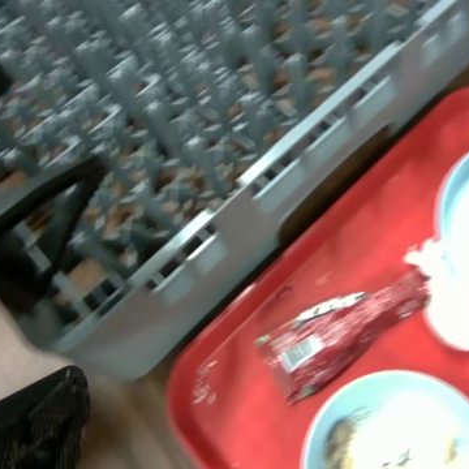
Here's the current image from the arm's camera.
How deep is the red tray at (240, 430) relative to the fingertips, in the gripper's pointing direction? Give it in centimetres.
14.8 cm
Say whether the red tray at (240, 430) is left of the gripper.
Yes
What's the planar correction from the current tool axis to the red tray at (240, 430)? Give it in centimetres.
3.8 cm to the left, then 18.8 cm down
